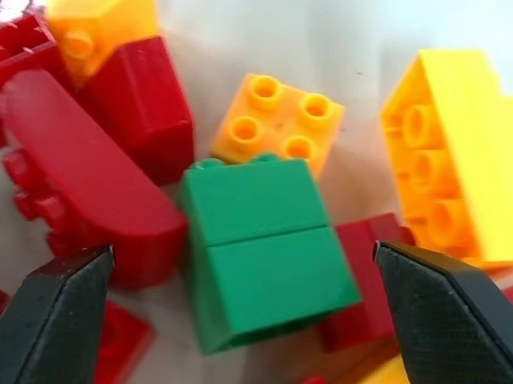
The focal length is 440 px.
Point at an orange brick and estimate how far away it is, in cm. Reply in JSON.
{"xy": [277, 121], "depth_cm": 12.8}
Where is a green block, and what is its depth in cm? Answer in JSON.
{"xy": [260, 248], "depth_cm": 9.8}
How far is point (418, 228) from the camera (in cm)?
12.1
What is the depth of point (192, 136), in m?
0.121
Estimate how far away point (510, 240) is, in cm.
9.9
